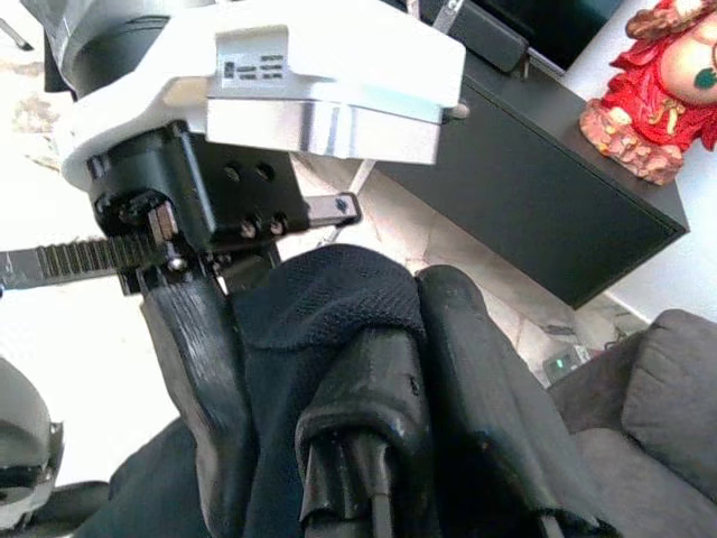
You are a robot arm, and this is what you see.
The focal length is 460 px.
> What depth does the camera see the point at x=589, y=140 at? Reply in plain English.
Seen from the camera, the point at x=589, y=140 lies at a depth of 1056 mm.
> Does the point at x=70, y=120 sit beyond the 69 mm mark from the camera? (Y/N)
Y
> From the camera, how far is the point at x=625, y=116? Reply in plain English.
Along the camera's viewing axis, the point at x=625, y=116 is 1026 mm out.
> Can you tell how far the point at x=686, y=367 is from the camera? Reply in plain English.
The range from the camera to the point at x=686, y=367 is 690 mm.
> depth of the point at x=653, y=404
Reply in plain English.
The point at x=653, y=404 sits 683 mm from the camera.
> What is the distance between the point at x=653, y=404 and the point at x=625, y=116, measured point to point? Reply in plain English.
distance from the point at x=653, y=404 to the point at x=625, y=116 is roughly 672 mm
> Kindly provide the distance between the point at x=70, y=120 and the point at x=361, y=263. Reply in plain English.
distance from the point at x=70, y=120 to the point at x=361, y=263 is roughly 87 mm
